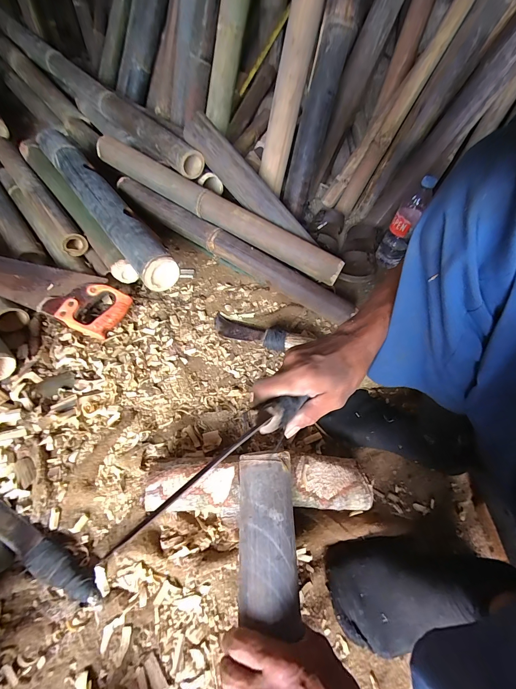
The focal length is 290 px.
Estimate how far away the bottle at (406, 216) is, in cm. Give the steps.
Edges: (428, 174), (384, 267)
Real size: about 27.0 cm
Size in the image = sqrt((428 - 384)^2 + (267 - 174)^2) = 103 px
Distance = focal length * real size / size in the image = 290 * 27.0 / 103 = 76.0 cm
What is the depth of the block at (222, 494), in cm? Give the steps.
Edges: (143, 495), (371, 484)
Real size: about 34.7 cm
Size in the image = sqrt((371 - 143)^2 + (495 - 484)^2) = 228 px
Distance = focal length * real size / size in the image = 290 * 34.7 / 228 = 44.1 cm
